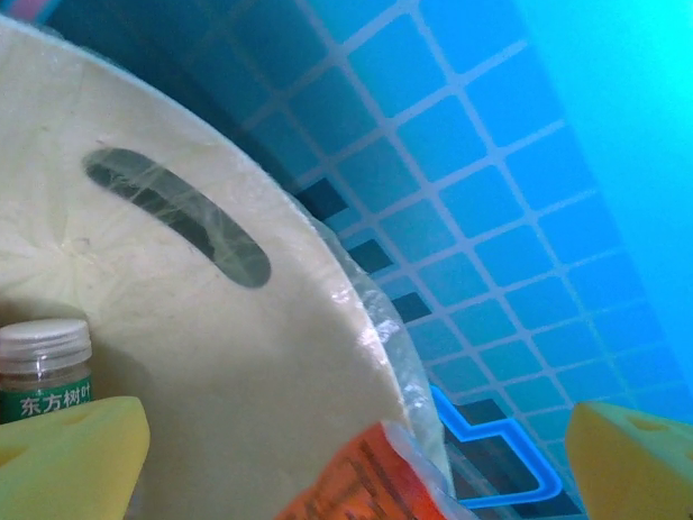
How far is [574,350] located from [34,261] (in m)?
0.293

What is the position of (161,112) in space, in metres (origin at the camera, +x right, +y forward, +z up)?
(-0.062, 0.146, 0.049)

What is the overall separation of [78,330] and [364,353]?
5.94 inches

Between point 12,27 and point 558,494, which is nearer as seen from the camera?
point 12,27

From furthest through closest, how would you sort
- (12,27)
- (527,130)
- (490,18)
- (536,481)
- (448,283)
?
(536,481), (448,283), (527,130), (490,18), (12,27)

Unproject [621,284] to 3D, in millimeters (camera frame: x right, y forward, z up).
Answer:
(144, 226, -13)

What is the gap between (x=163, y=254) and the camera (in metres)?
0.203

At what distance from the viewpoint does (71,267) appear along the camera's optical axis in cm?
20.8

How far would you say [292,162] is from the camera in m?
0.220

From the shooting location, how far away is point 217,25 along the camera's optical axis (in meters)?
0.186

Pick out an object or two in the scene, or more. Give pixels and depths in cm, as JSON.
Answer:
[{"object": "white-capped bottle", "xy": [40, 368], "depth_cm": 21.0}, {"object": "orange-label bottle", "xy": [361, 492], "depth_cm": 13.0}]

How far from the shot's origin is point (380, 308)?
0.190m

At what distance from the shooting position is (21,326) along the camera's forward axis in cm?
21.4

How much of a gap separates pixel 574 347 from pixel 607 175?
0.113 metres

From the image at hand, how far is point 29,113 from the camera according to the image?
13.5cm

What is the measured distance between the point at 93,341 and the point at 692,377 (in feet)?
1.143

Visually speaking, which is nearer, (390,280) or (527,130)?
(527,130)

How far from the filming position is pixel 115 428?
82 millimetres
